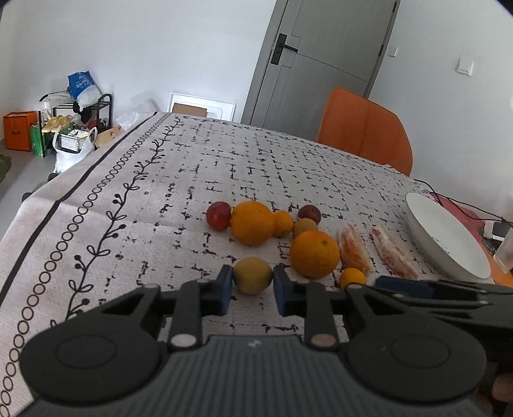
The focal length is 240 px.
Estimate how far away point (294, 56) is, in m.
1.38
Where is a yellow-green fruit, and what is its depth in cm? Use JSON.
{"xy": [252, 275], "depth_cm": 14.9}
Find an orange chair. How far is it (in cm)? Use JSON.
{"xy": [365, 128], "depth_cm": 80.4}
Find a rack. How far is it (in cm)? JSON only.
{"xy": [101, 104], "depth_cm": 132.9}
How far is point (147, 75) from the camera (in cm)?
136.8
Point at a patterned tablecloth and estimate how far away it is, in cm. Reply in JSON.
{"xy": [128, 199], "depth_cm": 20.9}
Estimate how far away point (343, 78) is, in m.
1.48
